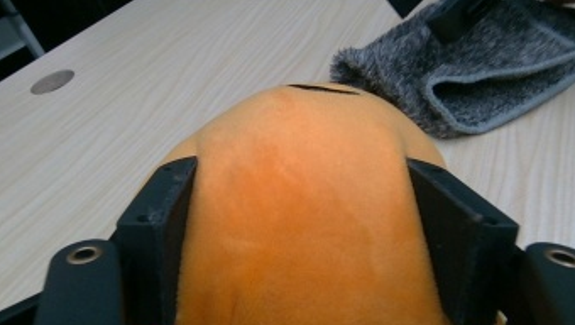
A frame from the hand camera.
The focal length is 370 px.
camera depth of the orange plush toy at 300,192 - 82 mm.
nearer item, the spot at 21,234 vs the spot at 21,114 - The spot at 21,234.
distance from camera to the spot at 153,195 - 77 mm.
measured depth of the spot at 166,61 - 381 mm.
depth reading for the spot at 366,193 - 85 mm.
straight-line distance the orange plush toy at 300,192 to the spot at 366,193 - 15 mm.
